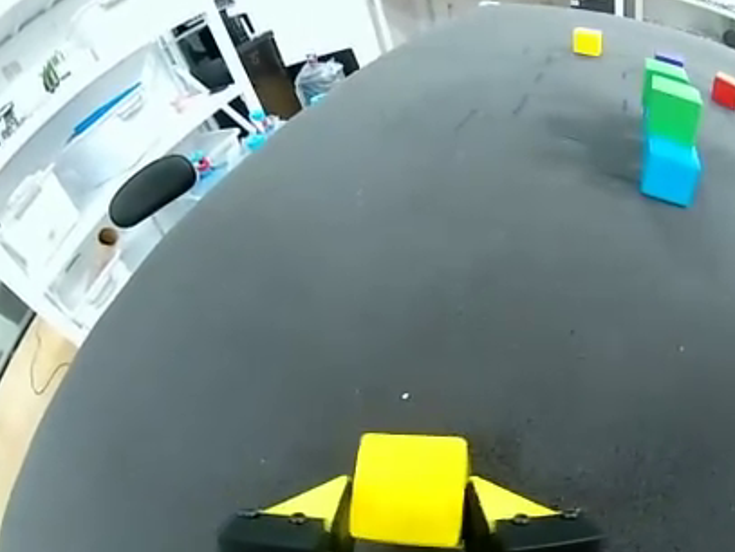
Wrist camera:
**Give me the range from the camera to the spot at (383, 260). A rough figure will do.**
19 cm

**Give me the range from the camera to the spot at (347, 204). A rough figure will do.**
23 cm

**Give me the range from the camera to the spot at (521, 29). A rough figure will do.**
45 cm

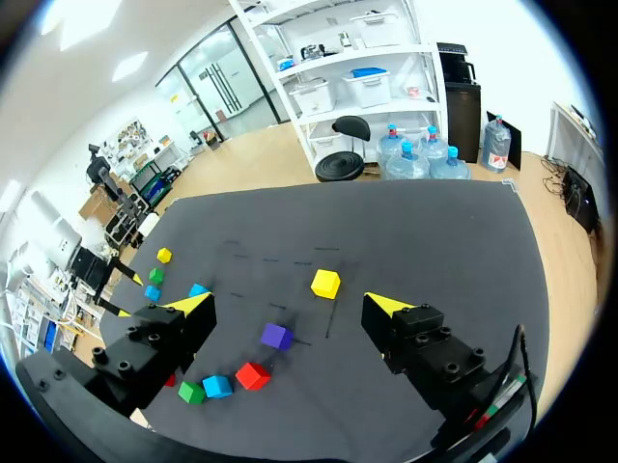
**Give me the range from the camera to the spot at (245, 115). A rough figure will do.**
362 cm

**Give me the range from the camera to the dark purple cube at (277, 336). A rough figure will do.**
24 cm

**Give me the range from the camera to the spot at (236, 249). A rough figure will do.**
44 cm

